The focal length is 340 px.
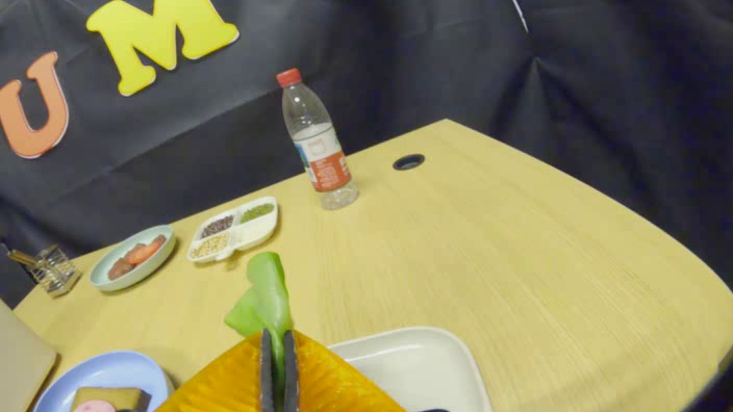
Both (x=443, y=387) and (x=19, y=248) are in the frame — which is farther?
(x=19, y=248)

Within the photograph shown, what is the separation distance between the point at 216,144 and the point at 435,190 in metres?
0.56

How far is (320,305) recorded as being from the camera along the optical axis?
32.7 cm

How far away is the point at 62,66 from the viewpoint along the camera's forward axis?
0.55 metres

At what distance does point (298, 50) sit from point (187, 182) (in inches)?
18.75

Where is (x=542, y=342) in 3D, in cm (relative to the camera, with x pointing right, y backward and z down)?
(14.2, -20.8, 11.9)

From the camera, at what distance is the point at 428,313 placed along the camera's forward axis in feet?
0.91

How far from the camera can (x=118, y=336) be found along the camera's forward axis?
0.33m

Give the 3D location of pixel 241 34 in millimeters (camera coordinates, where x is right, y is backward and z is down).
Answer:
(-277, -656, -468)

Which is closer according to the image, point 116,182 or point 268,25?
point 268,25

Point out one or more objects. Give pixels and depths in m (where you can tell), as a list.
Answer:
- leafy greens (264,301)
- wooden table (554,275): 0.264 m
- blue plate (106,377): 0.233 m
- white tray (424,374): 0.206 m

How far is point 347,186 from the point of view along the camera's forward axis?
493 mm

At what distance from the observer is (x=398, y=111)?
826 mm

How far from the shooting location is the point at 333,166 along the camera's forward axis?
470 millimetres

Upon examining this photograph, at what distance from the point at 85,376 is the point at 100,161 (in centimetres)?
71.5

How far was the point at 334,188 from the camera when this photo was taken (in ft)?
1.60

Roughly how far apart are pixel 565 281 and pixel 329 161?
349 mm

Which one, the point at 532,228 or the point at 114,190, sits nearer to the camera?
the point at 532,228
